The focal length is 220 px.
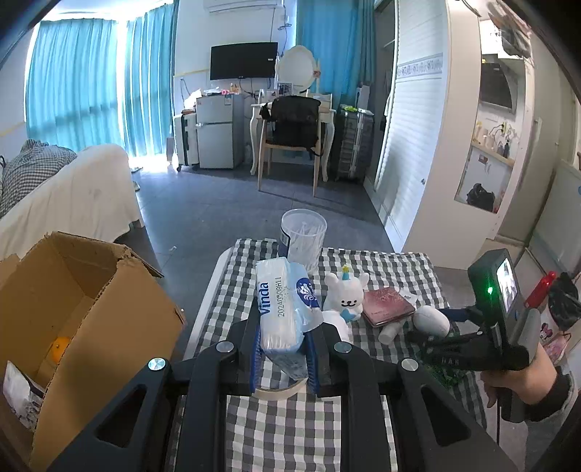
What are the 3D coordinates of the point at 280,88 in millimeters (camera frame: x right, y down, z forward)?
(-6, -1598, 1823)

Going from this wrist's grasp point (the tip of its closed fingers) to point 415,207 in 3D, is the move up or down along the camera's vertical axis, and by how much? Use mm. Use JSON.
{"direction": "up", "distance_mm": 246}

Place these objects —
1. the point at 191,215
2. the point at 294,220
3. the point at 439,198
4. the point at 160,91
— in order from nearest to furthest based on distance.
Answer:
the point at 294,220 → the point at 439,198 → the point at 191,215 → the point at 160,91

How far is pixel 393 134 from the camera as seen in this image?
4.340ft

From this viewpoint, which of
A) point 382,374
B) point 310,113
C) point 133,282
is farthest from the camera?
point 310,113

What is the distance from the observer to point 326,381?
6.3cm

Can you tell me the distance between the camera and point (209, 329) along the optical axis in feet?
0.82

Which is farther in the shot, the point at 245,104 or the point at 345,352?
the point at 245,104

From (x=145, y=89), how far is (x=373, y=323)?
11.286ft

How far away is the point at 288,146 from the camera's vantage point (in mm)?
1508

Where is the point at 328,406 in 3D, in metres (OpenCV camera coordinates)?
(0.047, 0.159, 0.181)

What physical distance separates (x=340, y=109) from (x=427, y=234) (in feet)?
5.04

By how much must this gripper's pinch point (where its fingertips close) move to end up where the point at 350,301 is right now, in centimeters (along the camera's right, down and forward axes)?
(8.1, 2.7, 11.7)

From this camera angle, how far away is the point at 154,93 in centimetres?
205.2

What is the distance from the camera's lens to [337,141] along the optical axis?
6.203 feet

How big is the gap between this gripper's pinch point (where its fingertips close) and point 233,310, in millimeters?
161

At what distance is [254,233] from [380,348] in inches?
45.44

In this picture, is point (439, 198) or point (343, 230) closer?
point (439, 198)

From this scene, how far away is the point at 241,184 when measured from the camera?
189.4cm

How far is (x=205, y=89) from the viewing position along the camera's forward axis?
6.480 ft

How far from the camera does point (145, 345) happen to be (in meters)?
0.18

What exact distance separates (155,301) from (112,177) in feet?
3.87

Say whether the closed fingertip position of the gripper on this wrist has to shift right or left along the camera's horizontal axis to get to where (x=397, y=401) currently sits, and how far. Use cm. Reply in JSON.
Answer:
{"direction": "right", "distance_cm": 3.8}

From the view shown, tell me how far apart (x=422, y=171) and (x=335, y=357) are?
1.18 m

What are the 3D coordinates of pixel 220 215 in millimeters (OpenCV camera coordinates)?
(-420, -230, 1489)

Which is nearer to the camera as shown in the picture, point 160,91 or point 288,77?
point 288,77

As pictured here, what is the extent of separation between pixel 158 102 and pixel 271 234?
2.52 metres
